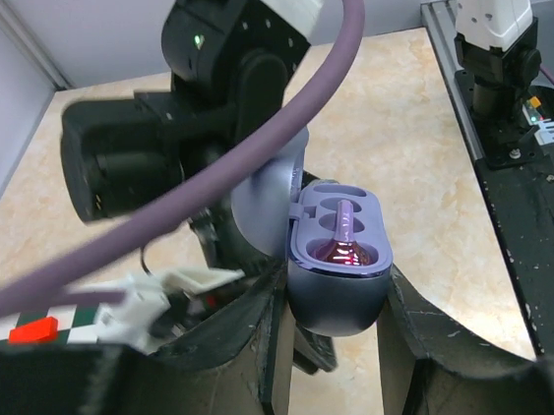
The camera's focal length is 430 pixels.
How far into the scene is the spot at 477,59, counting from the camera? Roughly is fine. About 47 cm.
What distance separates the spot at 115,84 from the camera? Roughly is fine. 85 cm from the camera.
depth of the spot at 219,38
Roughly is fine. Close to 24 cm.
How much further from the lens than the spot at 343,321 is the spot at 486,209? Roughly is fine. The spot at 486,209 is farther by 37 cm.
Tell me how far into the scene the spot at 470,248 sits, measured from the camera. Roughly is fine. About 45 cm from the camera.
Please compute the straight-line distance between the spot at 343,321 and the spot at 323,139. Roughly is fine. 53 cm
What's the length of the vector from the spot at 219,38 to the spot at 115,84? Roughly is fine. My estimate is 68 cm.
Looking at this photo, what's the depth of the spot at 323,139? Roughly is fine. Approximately 62 cm.
